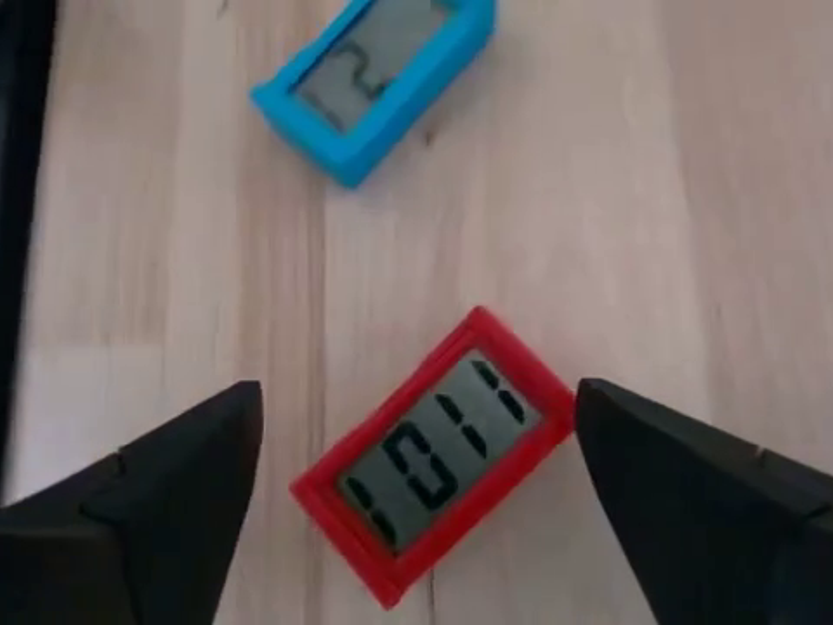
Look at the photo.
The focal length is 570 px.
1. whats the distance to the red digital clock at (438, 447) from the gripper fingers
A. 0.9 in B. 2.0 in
A. 0.9 in
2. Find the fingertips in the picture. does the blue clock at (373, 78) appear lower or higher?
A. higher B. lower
A. higher
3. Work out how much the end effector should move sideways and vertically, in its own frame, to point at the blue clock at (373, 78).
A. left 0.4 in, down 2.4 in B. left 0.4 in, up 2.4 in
B. left 0.4 in, up 2.4 in
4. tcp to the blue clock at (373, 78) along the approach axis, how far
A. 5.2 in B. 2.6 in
B. 2.6 in
